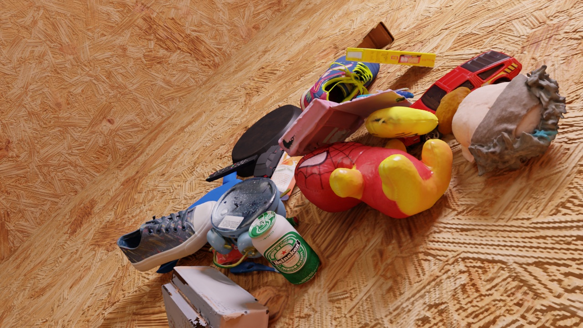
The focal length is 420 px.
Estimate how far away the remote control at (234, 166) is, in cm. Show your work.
Edge pixels: (205, 179), (257, 158)
Actual size across the line of sight ≈ 12.1 cm
Size in the image = √((257 - 205)² + (179 - 158)²) = 56 px
Distance = focal length · actual size / size in the image = 420 · 12.1 / 56 = 90.8 cm
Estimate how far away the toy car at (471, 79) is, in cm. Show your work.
Edge pixels: (400, 139), (517, 60)
Actual size across the line of sight ≈ 20.6 cm
Size in the image = √((517 - 400)² + (139 - 60)²) = 141 px
Distance = focal length · actual size / size in the image = 420 · 20.6 / 141 = 61.4 cm
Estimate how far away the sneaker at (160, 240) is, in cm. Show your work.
Edge pixels: (117, 242), (213, 207)
Actual size across the line of sight ≈ 18.9 cm
Size in the image = √((213 - 117)² + (242 - 207)²) = 102 px
Distance = focal length · actual size / size in the image = 420 · 18.9 / 102 = 77.8 cm
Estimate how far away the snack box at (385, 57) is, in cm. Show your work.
Edge pixels: (346, 53), (435, 60)
Actual size across the line of sight ≈ 16.9 cm
Size in the image = √((435 - 346)² + (60 - 53)²) = 89 px
Distance = focal length · actual size / size in the image = 420 · 16.9 / 89 = 79.8 cm
